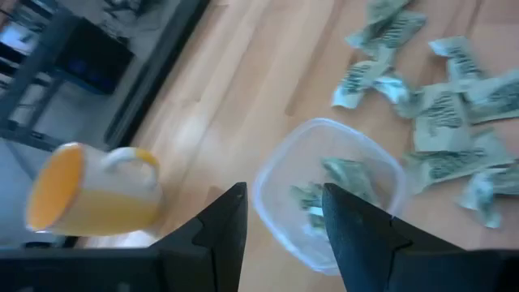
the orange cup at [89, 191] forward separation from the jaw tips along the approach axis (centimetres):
10.1
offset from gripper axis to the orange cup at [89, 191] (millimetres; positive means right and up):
-159, -56
